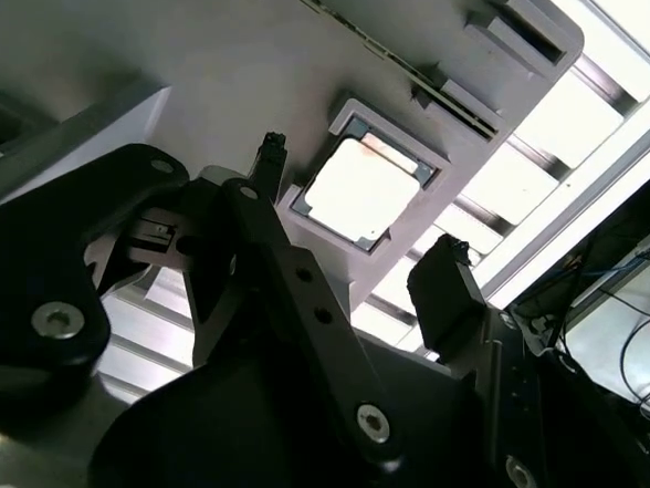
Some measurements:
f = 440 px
Query: What distance separates pixel (632, 429) from the camera?
[1] 754 mm [2] 1537 mm [3] 1076 mm
Result: 2
Query: What distance separates pixel (53, 121) from the camera?
[1] 1478 mm [2] 761 mm [3] 202 mm [4] 392 mm
Result: 3
Query: What distance separates pixel (260, 122) from the camera?
[1] 303 mm [2] 201 mm [3] 691 mm [4] 458 mm
Result: 2
Query: What distance separates pixel (610, 392) from the camera?
[1] 1407 mm [2] 2333 mm
Result: 1
Query: What distance separates pixel (496, 266) from the camera?
[1] 78 mm [2] 140 mm [3] 252 mm [4] 453 mm
Result: 3
Query: What distance separates pixel (619, 449) from the camera?
[1] 85 mm [2] 141 mm
Result: 1
Query: I want to know how far pixel (519, 47) is from the camera.
[1] 161 mm [2] 352 mm
Result: 1
